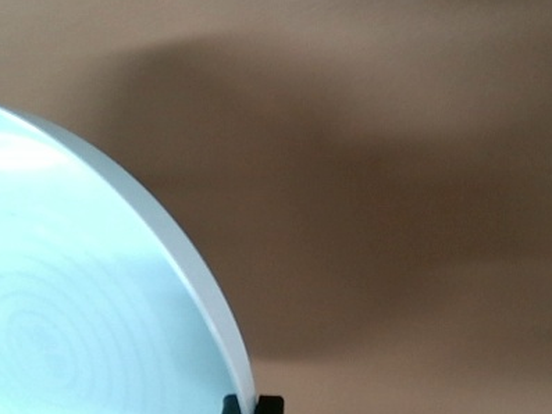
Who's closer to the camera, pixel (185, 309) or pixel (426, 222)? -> That would be pixel (185, 309).
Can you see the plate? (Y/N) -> Y.
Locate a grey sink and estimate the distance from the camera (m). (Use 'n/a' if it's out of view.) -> n/a
